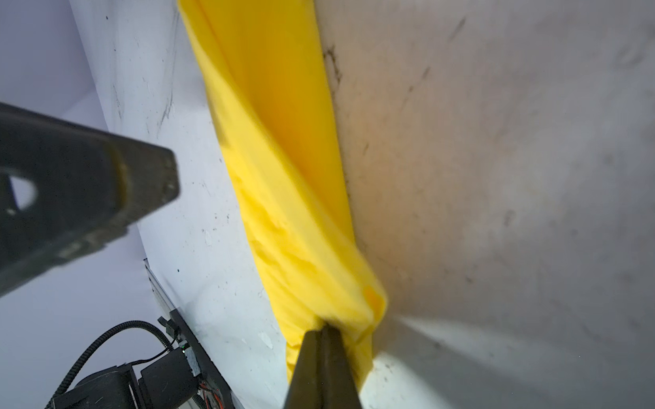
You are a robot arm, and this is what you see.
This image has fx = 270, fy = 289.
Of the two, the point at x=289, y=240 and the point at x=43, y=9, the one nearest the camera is the point at x=289, y=240.
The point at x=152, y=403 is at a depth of 31.6 centimeters.
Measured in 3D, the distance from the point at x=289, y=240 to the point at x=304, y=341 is 3.0 centimeters.
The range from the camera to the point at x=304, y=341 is 8.7 centimeters.
